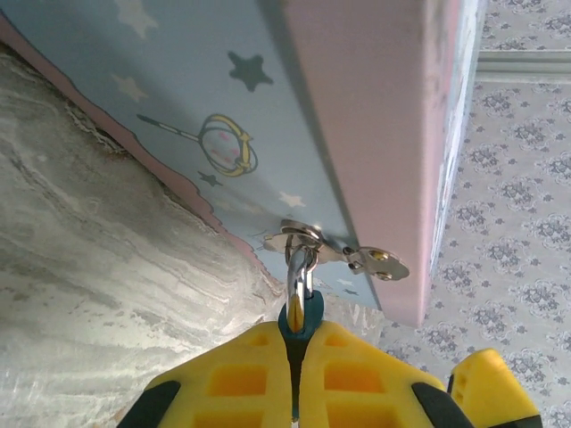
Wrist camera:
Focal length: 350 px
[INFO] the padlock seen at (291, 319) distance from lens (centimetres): 8
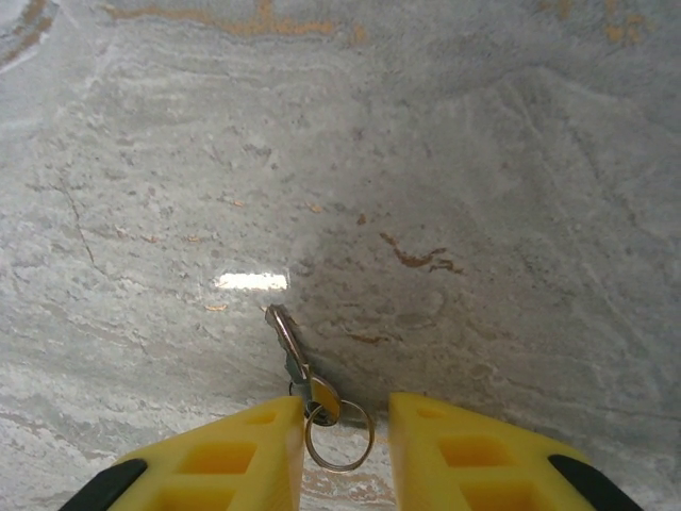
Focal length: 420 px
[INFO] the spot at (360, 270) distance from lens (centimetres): 8
